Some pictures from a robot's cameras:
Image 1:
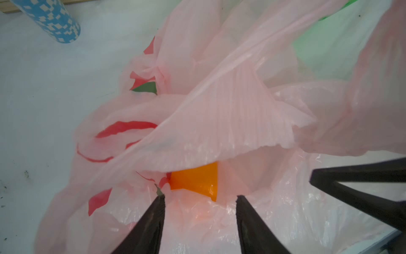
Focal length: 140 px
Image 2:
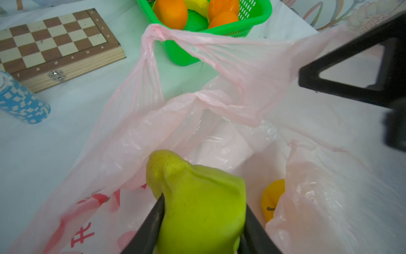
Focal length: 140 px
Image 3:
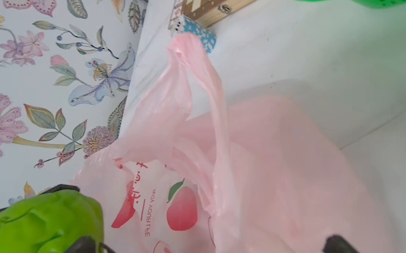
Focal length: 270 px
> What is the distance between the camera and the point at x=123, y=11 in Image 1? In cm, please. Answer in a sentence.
The distance between the lens and the point at x=123, y=11 in Image 1 is 22 centimetres.
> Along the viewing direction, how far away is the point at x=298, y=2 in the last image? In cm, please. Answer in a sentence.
Relative to the camera, the point at x=298, y=2 in the last image sits at a depth of 31 centimetres.
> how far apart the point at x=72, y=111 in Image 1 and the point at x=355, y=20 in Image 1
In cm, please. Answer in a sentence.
The direct distance between the point at x=72, y=111 in Image 1 and the point at x=355, y=20 in Image 1 works out to 54 centimetres.
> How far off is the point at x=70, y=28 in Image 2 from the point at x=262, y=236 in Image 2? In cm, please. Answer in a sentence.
The 3D distance between the point at x=262, y=236 in Image 2 and the point at x=70, y=28 in Image 2 comes to 42 centimetres.
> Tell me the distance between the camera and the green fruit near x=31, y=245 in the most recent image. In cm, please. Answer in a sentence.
The depth at the green fruit near x=31, y=245 in the most recent image is 16 centimetres.
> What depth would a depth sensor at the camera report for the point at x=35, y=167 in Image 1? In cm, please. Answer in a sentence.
Measured from the camera, the point at x=35, y=167 in Image 1 is 18 centimetres away.
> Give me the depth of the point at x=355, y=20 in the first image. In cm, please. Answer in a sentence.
Seen from the camera, the point at x=355, y=20 in the first image lies at a depth of 29 centimetres.
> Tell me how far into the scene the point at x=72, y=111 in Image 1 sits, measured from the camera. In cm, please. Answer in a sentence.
Along the camera's viewing axis, the point at x=72, y=111 in Image 1 is 20 centimetres out.
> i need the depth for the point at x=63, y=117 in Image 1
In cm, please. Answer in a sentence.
Looking through the camera, the point at x=63, y=117 in Image 1 is about 19 centimetres away.
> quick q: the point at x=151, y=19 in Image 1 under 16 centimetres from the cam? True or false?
False
